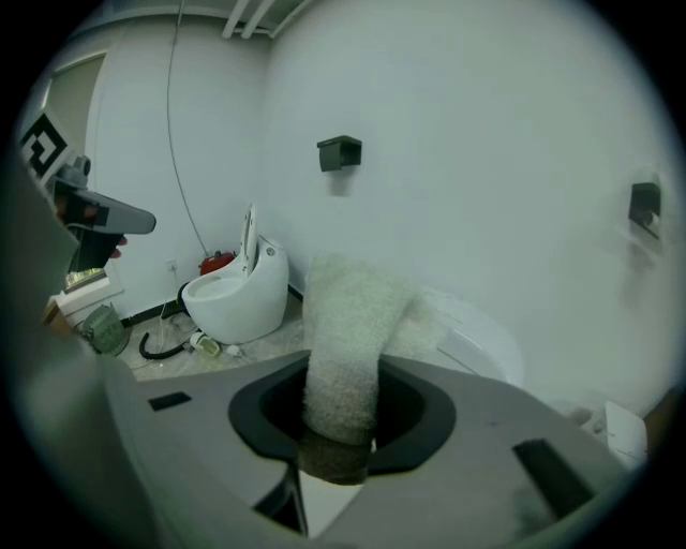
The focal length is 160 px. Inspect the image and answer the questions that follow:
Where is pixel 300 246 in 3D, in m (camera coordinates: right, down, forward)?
(-0.298, -0.154, 1.116)

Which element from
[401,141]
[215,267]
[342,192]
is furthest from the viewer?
[215,267]

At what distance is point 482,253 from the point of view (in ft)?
1.334

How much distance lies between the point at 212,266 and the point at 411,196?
1.369m

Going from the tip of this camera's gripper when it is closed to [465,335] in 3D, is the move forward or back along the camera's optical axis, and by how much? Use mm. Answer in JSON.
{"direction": "forward", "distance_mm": 137}

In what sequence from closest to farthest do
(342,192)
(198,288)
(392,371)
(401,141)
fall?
1. (392,371)
2. (401,141)
3. (342,192)
4. (198,288)

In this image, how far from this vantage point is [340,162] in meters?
0.576

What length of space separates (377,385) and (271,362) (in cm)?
5.9

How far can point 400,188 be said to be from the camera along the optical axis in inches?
21.25

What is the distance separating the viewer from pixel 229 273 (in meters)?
0.975

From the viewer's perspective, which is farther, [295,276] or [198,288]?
[295,276]

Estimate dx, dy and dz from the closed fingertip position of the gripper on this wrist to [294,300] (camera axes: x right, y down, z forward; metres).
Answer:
(-0.420, 0.239, 1.263)

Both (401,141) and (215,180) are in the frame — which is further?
(215,180)

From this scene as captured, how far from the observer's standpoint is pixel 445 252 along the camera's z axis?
493 mm

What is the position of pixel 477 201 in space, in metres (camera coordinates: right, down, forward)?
(0.405, -0.200, 0.378)

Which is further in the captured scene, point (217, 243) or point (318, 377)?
point (217, 243)

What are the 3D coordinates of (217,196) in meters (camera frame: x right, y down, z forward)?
(-1.104, -0.624, 1.135)

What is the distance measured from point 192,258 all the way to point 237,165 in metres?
0.931

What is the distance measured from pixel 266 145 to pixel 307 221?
0.899 meters

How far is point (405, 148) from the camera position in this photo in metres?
0.474

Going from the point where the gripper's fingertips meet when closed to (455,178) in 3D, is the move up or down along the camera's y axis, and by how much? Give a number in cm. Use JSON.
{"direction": "up", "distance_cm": 33.1}

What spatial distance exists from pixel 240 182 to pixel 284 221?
2.110ft

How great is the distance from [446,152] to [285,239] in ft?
3.870

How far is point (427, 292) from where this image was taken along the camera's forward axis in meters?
0.384

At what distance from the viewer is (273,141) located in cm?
103.3

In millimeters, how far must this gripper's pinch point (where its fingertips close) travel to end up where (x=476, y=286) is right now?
560

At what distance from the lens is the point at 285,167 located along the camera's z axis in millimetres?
1002
